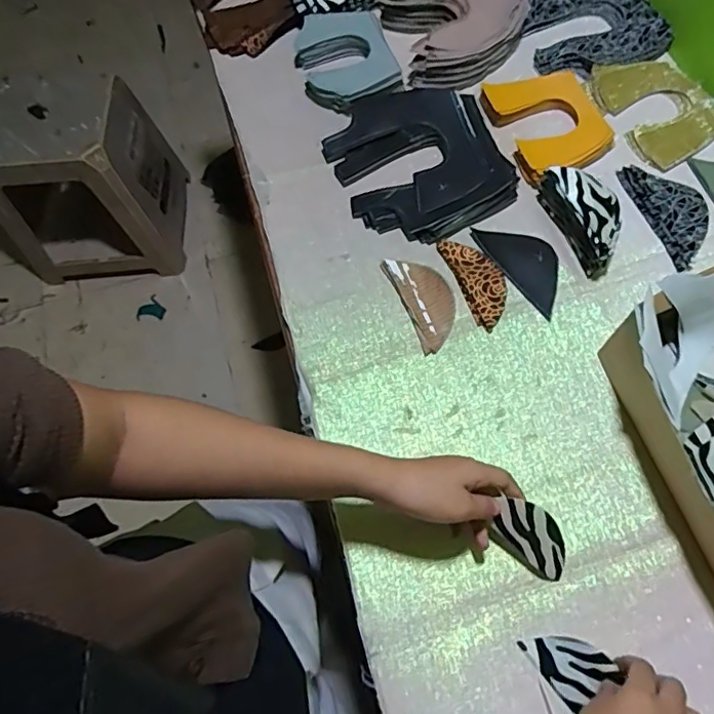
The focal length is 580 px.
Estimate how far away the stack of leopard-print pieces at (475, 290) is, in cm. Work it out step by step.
Endpoints: (444, 240), (492, 330)
Real size ≈ 11.3 cm
Size in the image = √((492 − 444)² + (330 − 240)²) = 102 px
Distance from the camera = focal length × real size ÷ size in the image = 580 × 11.3 ÷ 102 = 64.3 cm
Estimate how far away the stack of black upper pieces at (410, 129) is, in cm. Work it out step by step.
Endpoints: (351, 211), (495, 141)
Real size ≈ 19.4 cm
Size in the image = √((495 − 351)² + (211 − 141)²) = 160 px
Distance from the camera = focal length × real size ÷ size in the image = 580 × 19.4 ÷ 160 = 70.3 cm
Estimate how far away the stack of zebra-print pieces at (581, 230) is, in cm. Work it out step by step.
Endpoints: (543, 172), (607, 271)
Real size ≈ 13.2 cm
Size in the image = √((607 − 543)² + (271 − 172)²) = 118 px
Distance from the camera = focal length × real size ÷ size in the image = 580 × 13.2 ÷ 118 = 64.9 cm
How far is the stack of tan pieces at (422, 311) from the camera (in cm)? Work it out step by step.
Endpoints: (386, 259), (433, 354)
Real size ≈ 11.5 cm
Size in the image = √((433 − 386)² + (354 − 259)²) = 106 px
Distance from the camera = focal length × real size ÷ size in the image = 580 × 11.5 ÷ 106 = 62.9 cm
